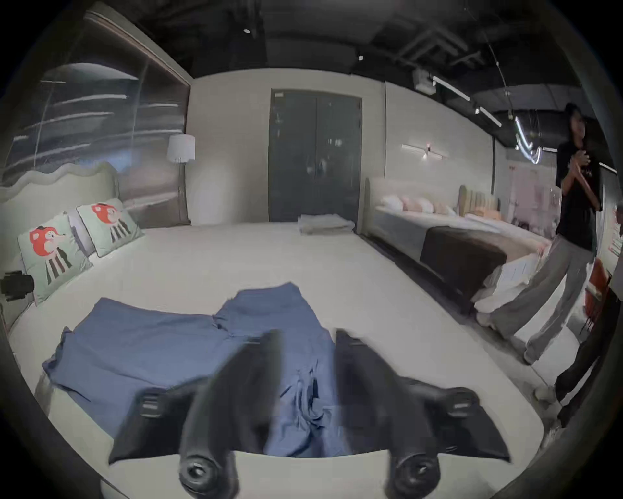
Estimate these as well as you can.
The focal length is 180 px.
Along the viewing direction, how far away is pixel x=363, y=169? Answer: Around 271.3 cm.
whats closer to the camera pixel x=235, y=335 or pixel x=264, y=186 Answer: Pretty sure it's pixel x=235, y=335.
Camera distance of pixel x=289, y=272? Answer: 57.4 cm.
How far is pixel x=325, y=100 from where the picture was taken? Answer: Looks like 224.3 cm.
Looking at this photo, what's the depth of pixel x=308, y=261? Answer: 65.0 cm from the camera.
